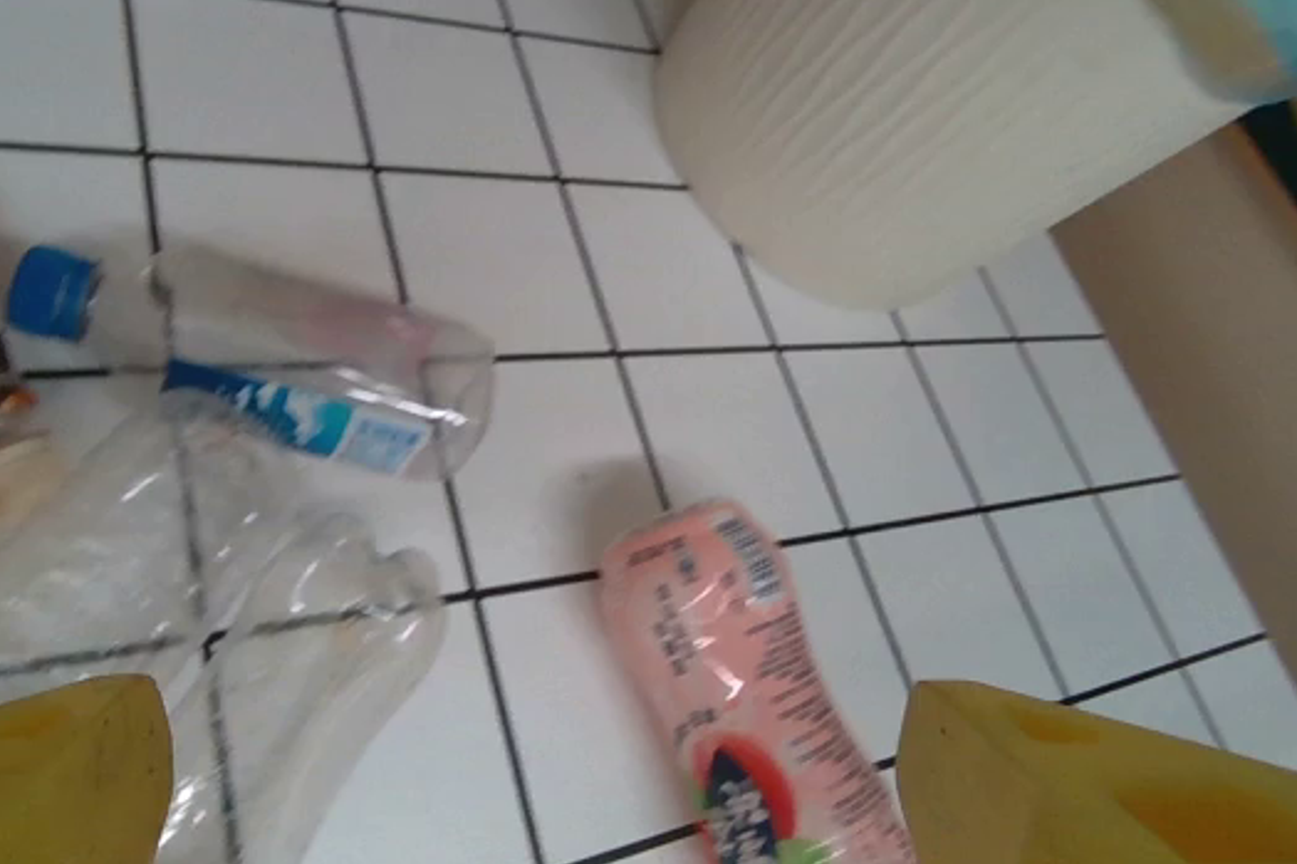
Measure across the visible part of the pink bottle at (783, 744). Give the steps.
Real size: about 6.0 cm
Endpoints: (686, 788), (842, 718)
Size in pixels = sqrt((842 - 686)^2 + (788 - 718)^2) = 171 px
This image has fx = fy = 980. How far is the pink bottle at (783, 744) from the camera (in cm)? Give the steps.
Depth = focal length * real size / size in pixels = 980 * 6.0 / 171 = 34.4 cm
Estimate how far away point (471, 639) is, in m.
0.363
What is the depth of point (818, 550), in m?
0.454
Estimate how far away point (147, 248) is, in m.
0.382
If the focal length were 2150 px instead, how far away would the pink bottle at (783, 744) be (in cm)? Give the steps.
Depth = focal length * real size / size in pixels = 2150 * 6.0 / 171 = 75.4 cm
